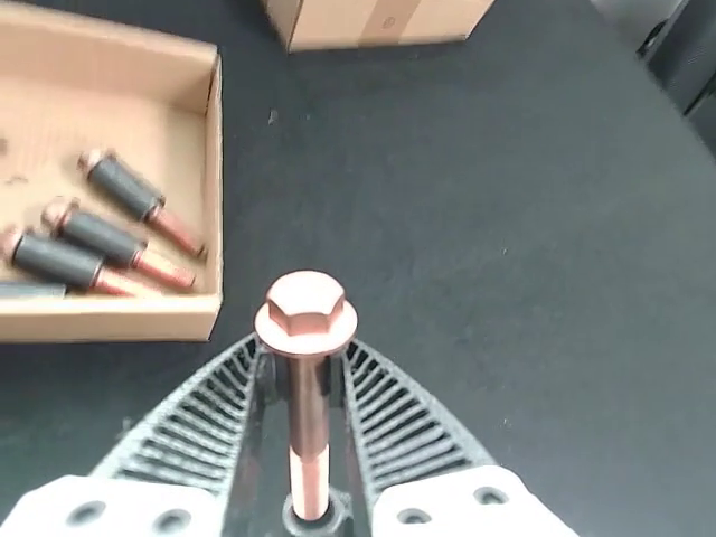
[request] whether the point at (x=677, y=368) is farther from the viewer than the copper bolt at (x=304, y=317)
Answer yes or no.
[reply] yes
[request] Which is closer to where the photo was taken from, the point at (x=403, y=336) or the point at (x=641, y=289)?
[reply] point at (x=403, y=336)
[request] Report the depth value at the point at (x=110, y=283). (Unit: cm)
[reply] 23.3
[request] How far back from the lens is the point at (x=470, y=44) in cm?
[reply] 44.3
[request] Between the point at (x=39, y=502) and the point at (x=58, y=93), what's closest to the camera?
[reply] point at (x=39, y=502)
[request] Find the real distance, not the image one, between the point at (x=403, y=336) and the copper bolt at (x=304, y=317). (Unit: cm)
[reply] 18.5
